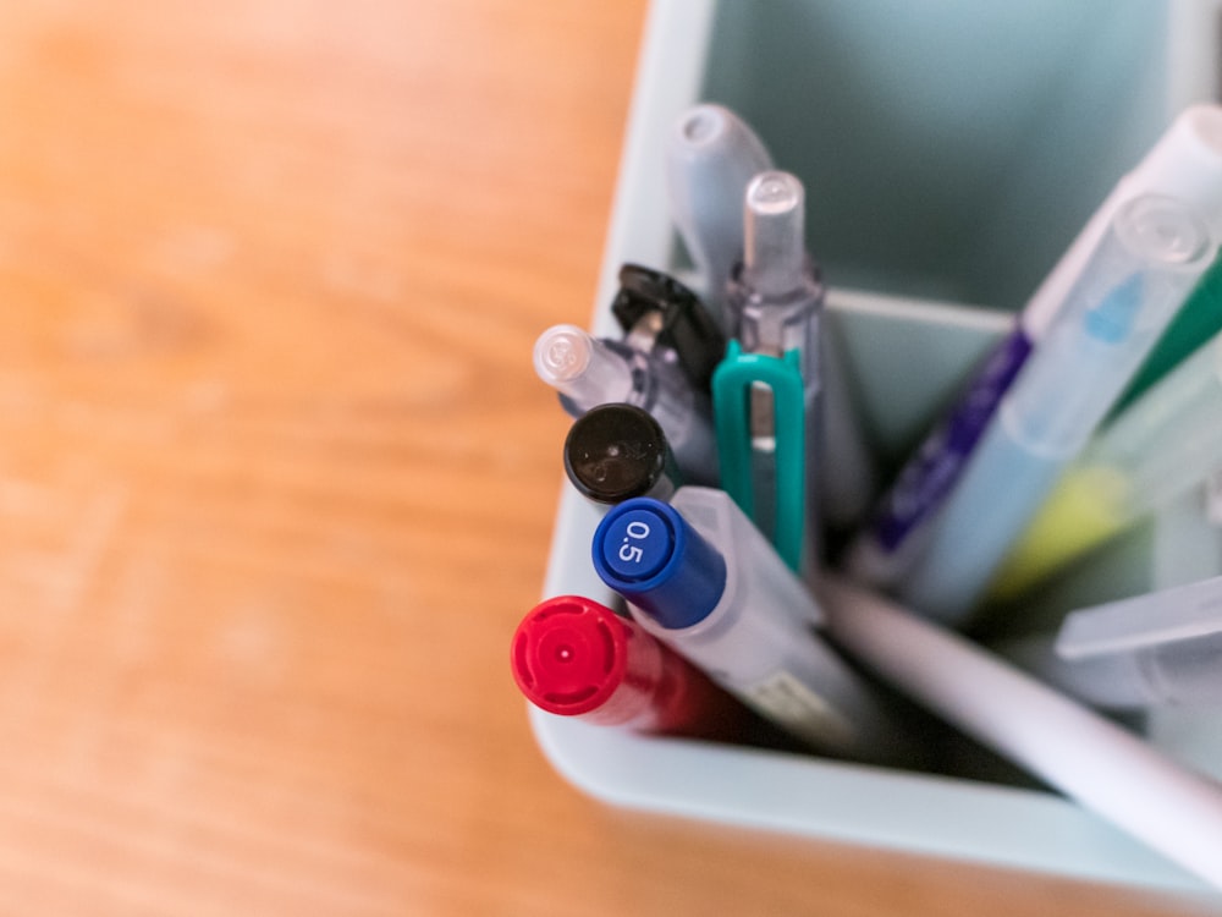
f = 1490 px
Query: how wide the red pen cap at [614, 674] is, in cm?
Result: Approx. 0.9 centimetres.
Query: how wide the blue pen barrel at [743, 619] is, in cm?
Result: Approx. 1.3 centimetres.
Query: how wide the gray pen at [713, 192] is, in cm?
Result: Approx. 1.1 centimetres.
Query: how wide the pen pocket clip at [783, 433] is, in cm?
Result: Approx. 0.9 centimetres.
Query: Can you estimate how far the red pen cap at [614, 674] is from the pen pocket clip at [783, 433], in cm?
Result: Approx. 3.4 centimetres.
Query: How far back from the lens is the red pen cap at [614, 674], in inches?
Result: Approx. 5.2 inches.
